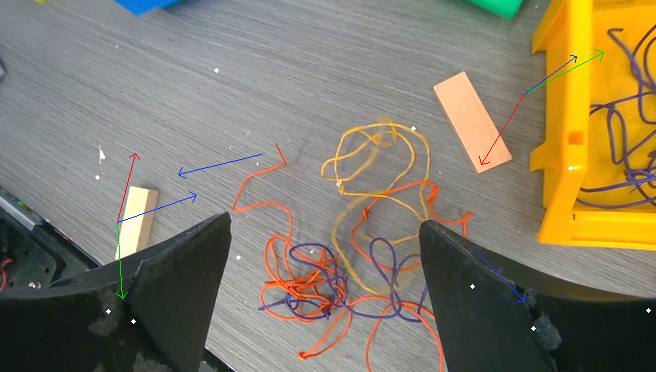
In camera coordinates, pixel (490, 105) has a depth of 25.5 centimeters.
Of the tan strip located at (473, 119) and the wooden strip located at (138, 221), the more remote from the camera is the wooden strip.
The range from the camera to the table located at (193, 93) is 34.2 centimeters.
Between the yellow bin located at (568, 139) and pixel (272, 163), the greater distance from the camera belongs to pixel (272, 163).
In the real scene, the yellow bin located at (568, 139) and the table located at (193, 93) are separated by 32.2 centimeters, point to point.
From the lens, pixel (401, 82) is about 27.8 centimeters away.
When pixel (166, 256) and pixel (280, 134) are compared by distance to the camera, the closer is pixel (166, 256).
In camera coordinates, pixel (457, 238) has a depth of 11.5 centimeters.
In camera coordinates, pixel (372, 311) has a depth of 26.5 centimeters.
